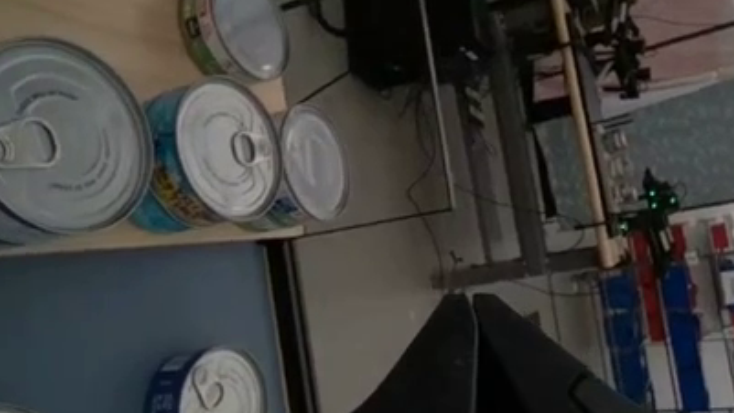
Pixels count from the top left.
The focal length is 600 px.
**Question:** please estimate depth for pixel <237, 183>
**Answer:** 36 centimetres.

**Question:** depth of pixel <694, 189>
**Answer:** 284 centimetres.

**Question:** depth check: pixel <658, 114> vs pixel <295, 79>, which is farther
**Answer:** Pixel <658, 114>.

